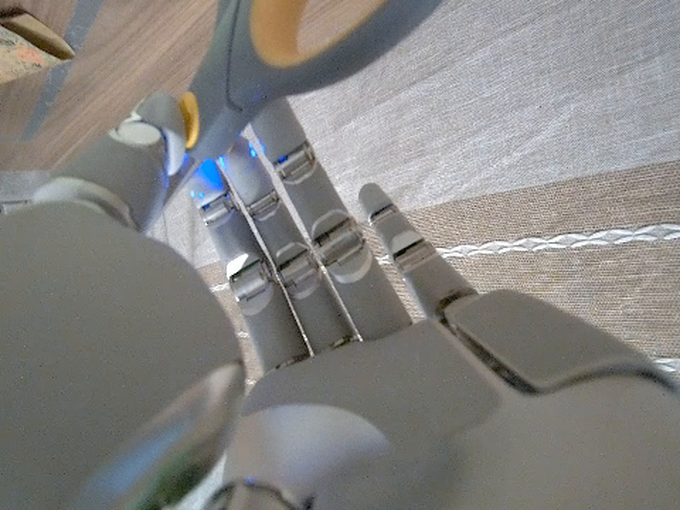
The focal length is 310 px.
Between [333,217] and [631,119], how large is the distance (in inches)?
12.47

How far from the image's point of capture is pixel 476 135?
35.7 centimetres

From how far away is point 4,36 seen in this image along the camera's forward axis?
249mm

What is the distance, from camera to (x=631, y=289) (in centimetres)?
31.6

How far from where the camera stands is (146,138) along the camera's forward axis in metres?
0.08

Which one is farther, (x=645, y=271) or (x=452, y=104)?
(x=452, y=104)

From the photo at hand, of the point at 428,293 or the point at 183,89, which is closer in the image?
the point at 428,293

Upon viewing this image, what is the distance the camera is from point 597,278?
32.6 cm

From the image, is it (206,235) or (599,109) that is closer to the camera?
(599,109)

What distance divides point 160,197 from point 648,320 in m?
0.40

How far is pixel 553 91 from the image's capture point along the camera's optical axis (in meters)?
0.32

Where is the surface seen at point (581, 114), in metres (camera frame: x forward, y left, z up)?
(0.314, -0.210, 0.114)

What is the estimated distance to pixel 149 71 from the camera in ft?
1.27

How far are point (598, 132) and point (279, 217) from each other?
0.32 metres

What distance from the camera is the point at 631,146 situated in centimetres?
30.2

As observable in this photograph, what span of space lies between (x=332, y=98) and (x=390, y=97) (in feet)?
0.28

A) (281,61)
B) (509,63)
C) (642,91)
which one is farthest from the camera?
(509,63)

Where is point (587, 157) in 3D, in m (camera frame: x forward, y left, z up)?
(0.316, -0.216, 0.079)

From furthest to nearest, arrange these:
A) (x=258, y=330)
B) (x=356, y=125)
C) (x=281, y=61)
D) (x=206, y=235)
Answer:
(x=206, y=235) > (x=356, y=125) > (x=258, y=330) > (x=281, y=61)

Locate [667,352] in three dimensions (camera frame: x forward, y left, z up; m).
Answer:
(0.311, -0.277, -0.077)

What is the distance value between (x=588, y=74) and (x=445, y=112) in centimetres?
11.6

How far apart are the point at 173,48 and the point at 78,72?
120mm

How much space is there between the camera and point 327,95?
44.6cm
